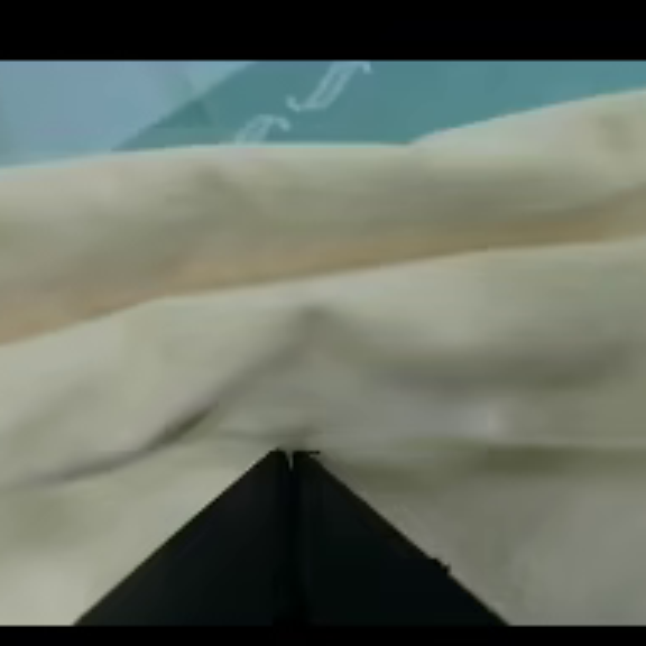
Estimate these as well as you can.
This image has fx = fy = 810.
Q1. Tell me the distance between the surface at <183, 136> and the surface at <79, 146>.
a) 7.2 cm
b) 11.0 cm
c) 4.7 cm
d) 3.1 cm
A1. d) 3.1 cm

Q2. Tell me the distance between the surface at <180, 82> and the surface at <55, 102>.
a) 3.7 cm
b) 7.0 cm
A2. a) 3.7 cm

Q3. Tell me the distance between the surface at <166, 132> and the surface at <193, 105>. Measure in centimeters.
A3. 1.2 cm

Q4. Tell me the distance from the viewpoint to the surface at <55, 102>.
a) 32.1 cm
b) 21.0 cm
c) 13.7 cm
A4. b) 21.0 cm

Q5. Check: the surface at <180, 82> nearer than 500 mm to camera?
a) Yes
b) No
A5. a) Yes

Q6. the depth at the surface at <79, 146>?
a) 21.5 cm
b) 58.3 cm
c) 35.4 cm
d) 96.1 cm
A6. a) 21.5 cm

